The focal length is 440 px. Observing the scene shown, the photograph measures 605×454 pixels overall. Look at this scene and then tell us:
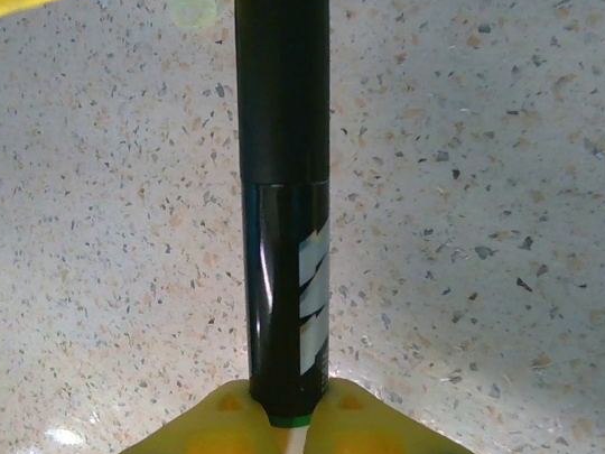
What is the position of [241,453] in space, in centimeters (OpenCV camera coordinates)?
(-1.0, 3.6, 6.7)

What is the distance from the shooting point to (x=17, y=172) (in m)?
0.211

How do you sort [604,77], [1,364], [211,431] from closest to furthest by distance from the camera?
[211,431] → [604,77] → [1,364]

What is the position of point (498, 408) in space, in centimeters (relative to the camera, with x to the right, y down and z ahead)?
(5.0, 4.7, 11.2)

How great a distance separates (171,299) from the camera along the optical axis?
6.50 inches

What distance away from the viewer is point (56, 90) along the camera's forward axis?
0.193 meters

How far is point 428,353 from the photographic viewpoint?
0.120m

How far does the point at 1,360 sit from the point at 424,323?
0.758 feet

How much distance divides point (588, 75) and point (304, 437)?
98 mm

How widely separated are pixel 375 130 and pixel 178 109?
0.075 m

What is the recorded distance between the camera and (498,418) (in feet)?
0.367

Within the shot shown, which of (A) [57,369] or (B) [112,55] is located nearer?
(B) [112,55]

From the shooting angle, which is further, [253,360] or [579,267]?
[579,267]

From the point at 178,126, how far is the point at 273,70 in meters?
0.100

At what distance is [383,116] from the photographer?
0.123 m

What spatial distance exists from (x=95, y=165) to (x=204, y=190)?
0.200 feet

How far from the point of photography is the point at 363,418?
0.239 ft

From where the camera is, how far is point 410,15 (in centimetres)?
11.8

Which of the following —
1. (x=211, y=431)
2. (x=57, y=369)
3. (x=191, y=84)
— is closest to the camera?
(x=211, y=431)

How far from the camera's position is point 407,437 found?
0.067 meters

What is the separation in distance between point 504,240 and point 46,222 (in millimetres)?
194

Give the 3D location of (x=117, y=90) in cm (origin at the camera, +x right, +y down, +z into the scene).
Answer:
(-7.4, -5.4, 17.4)
